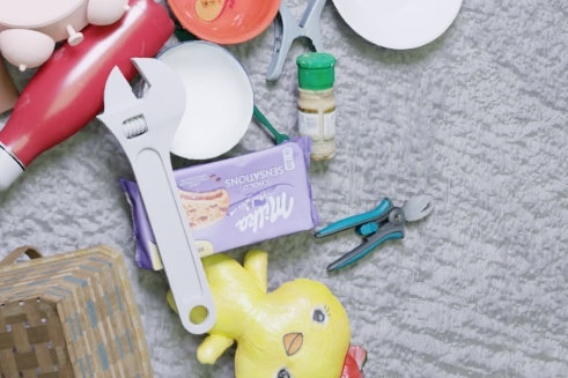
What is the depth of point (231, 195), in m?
1.045
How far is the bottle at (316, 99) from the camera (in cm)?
111.4
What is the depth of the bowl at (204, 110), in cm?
106.8
